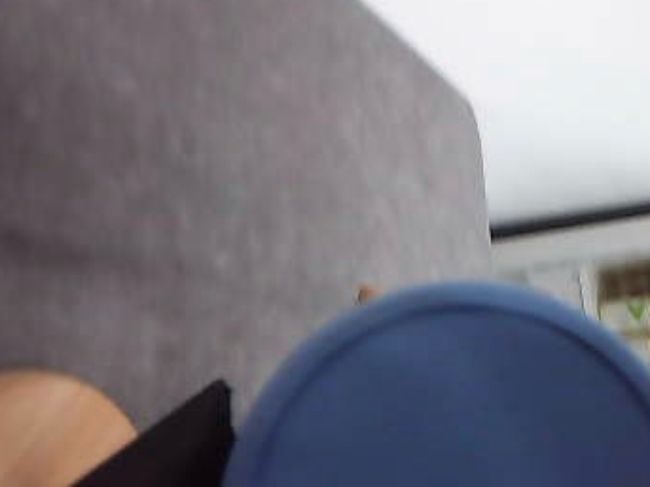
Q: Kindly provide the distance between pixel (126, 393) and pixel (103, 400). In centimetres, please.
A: Pixel (126, 393) and pixel (103, 400) are 3.1 centimetres apart.
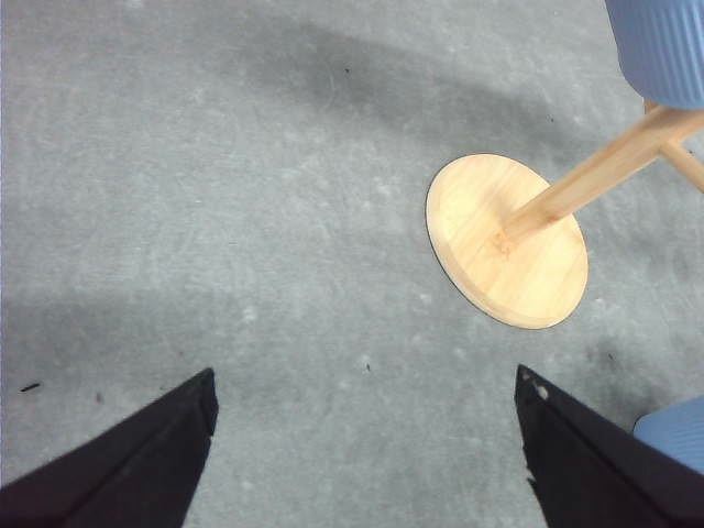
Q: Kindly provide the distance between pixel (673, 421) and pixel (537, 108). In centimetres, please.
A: Pixel (673, 421) and pixel (537, 108) are 31.3 centimetres apart.
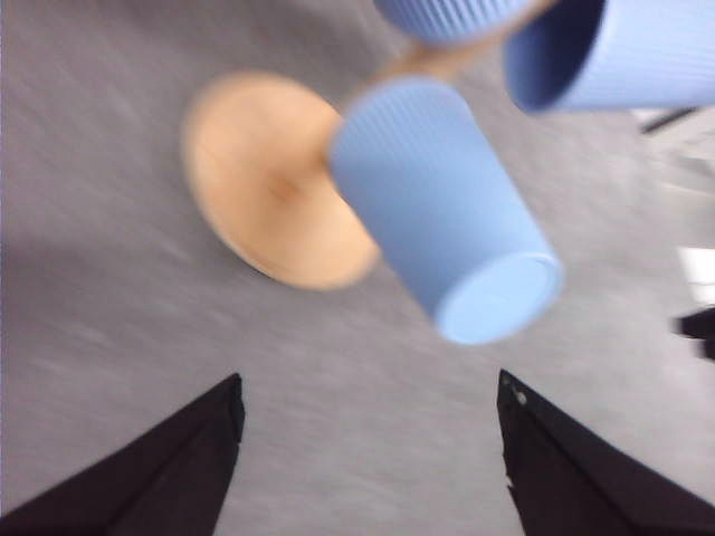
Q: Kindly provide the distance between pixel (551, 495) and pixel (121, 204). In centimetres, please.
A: Pixel (551, 495) and pixel (121, 204) are 27.0 centimetres apart.
